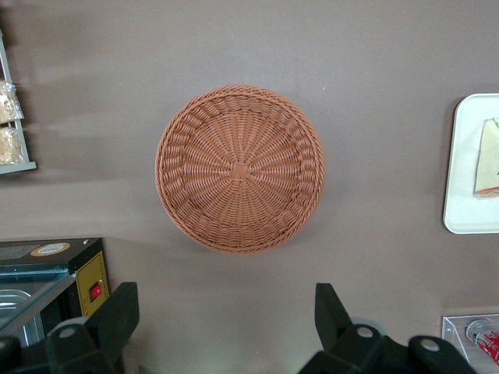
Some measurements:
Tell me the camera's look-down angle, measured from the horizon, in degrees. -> 79
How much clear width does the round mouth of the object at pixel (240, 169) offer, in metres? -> 0.274
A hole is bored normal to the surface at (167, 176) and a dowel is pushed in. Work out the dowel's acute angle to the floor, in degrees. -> 33
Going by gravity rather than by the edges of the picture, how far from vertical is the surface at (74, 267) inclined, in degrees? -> 2
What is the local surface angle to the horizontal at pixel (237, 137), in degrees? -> 1
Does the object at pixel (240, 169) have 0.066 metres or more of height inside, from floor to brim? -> no
